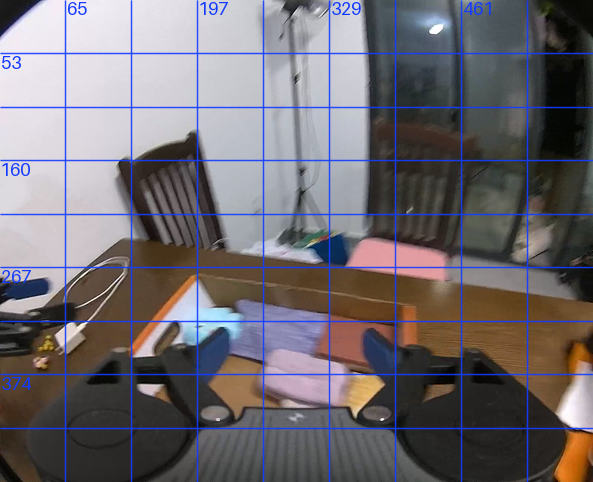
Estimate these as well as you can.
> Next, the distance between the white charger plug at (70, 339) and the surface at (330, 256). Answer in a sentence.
distance from the white charger plug at (70, 339) to the surface at (330, 256) is roughly 1.304 metres
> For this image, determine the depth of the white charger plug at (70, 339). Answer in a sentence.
The white charger plug at (70, 339) lies at roughly 0.358 metres from the camera.
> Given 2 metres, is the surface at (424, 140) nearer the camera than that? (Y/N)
Y
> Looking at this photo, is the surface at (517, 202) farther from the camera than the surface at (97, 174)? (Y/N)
Y
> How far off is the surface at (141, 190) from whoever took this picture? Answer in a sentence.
By my estimate, the surface at (141, 190) is 0.676 metres from the camera.
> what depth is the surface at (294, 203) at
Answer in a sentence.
By my estimate, the surface at (294, 203) is 1.914 metres from the camera.
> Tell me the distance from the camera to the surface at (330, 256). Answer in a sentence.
The scene depth at the surface at (330, 256) is 1.507 metres.
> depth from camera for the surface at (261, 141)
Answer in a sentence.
Looking through the camera, the surface at (261, 141) is about 1.514 metres away.
